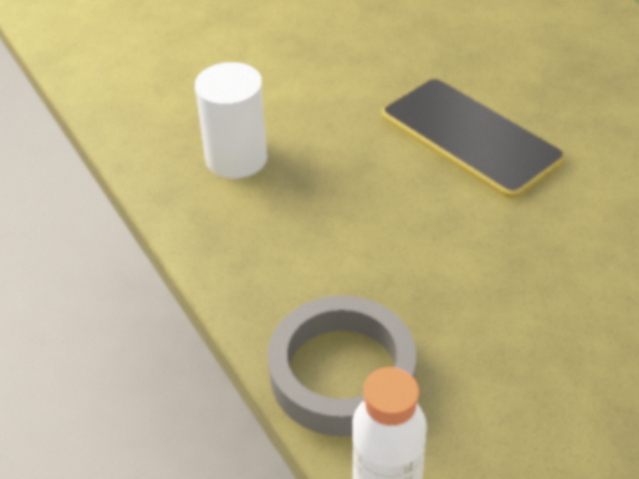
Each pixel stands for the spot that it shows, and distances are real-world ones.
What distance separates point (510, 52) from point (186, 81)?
0.32 meters

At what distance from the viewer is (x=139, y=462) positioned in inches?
55.77

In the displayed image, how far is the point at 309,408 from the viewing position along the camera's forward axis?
25.47 inches

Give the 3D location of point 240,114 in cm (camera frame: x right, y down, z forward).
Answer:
(-6.5, -10.3, 79.2)

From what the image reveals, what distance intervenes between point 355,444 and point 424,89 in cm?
42.6

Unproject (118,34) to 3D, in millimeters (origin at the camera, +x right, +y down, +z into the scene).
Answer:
(-210, -214, 999)

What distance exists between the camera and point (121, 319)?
160.0 centimetres

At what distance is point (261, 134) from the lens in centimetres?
82.6

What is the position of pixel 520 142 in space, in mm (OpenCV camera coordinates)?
(176, -85, 850)

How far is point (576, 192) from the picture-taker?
81.7cm

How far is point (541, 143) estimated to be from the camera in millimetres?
848

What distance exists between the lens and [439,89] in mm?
906

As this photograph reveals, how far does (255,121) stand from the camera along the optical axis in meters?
0.81

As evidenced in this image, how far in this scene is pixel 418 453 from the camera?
573 millimetres
